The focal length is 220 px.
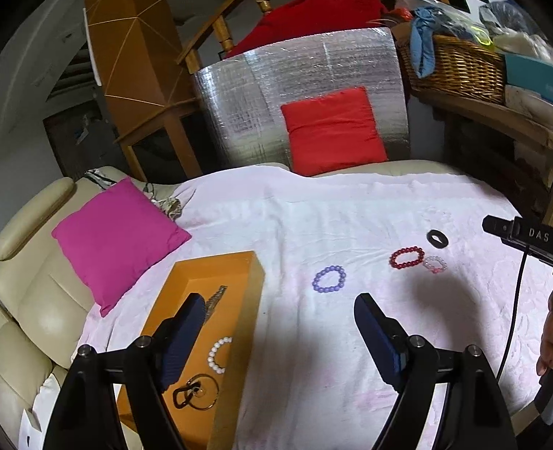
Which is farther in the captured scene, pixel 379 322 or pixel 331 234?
pixel 331 234

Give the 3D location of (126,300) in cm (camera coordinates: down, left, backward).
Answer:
(20.8, 43.1, -50.9)

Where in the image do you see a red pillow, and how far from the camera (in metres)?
(333,128), 0.869 metres

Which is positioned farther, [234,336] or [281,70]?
[281,70]

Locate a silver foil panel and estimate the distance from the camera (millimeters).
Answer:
[297,77], 890 millimeters

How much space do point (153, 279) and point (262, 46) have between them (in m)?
1.06

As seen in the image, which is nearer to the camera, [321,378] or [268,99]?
[321,378]

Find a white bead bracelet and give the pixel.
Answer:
(219,354)

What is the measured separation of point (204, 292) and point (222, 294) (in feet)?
0.18

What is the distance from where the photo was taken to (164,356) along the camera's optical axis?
6.3 centimetres

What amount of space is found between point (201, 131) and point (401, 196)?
3.325 ft

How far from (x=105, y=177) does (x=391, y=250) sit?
48.11 inches

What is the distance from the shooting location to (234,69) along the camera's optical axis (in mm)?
892

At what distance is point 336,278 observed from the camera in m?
0.38

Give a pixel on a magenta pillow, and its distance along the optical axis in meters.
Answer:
(114,234), 0.564 meters

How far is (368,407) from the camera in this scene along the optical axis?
0.19m

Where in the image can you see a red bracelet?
[406, 257]

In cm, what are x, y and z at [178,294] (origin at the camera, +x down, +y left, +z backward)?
(15.3, 22.0, -44.6)

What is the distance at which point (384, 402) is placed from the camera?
0.19 metres

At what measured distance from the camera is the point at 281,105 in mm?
990

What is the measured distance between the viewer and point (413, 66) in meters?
0.48

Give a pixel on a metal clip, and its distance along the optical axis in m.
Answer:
(215,298), 0.418 m

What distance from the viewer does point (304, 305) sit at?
13.95 inches
